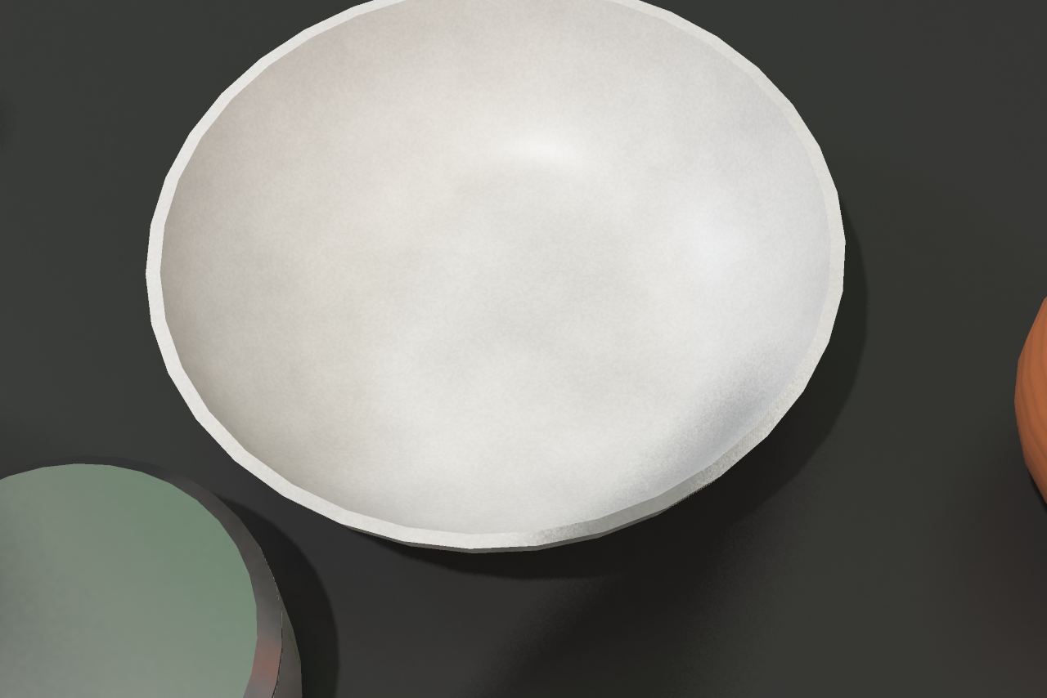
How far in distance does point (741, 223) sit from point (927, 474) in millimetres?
70

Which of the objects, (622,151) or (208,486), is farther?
(622,151)

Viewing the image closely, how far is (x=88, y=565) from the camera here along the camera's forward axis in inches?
12.99

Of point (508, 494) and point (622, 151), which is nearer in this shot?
point (508, 494)

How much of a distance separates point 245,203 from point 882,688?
0.18 meters

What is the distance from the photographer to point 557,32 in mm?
408

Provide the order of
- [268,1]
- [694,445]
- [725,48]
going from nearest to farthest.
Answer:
1. [694,445]
2. [725,48]
3. [268,1]

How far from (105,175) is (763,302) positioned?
0.546 feet

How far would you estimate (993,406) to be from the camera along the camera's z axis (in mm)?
382

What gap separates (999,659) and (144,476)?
0.18 metres

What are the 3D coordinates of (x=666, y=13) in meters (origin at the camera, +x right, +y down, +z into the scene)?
(0.033, -0.077, 0.397)

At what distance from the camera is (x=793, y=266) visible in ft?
1.23

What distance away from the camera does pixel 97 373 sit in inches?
15.53

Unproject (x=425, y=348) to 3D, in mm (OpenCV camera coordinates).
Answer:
(-22, 0, 390)

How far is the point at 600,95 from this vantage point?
1.346 feet

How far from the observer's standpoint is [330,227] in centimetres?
40.4

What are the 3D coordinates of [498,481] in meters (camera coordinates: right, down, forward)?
(-0.005, 0.029, 0.370)

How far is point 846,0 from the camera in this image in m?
0.45

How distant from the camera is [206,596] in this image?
32.6 centimetres

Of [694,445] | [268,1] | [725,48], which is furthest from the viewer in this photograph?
[268,1]

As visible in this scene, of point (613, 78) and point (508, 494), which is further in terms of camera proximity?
point (613, 78)

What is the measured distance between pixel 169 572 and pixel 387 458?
0.201 feet

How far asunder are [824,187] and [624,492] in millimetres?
79
